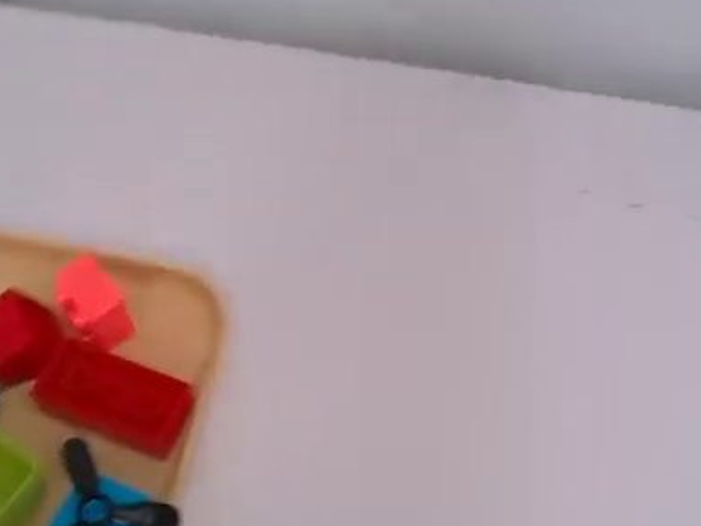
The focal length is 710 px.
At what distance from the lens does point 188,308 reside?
354mm

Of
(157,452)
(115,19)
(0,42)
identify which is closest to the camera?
(157,452)

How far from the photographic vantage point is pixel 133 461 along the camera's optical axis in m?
0.30

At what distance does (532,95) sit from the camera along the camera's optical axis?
475 mm

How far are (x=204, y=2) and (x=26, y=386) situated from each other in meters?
0.30

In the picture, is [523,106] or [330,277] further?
[523,106]

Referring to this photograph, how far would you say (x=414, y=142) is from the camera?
0.44m

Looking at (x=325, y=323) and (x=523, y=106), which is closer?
(x=325, y=323)

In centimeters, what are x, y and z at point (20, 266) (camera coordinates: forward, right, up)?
(35.9, -17.2, -0.2)

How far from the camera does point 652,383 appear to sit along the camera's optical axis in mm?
358

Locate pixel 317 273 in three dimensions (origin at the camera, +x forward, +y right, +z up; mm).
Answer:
(377, -18, -6)

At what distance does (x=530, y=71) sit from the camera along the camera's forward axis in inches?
19.56

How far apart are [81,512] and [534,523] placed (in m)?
0.19

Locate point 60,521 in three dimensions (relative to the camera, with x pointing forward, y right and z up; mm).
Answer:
(269, -117, -104)

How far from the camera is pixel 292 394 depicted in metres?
0.34

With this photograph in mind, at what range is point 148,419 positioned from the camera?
294 mm

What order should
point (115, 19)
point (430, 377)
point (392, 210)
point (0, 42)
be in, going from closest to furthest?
point (430, 377), point (392, 210), point (0, 42), point (115, 19)

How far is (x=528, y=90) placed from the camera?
0.48 m

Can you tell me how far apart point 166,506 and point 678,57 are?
410 mm

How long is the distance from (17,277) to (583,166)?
1.073 ft

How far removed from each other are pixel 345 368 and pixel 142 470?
10.7 cm

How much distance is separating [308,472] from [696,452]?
0.596ft
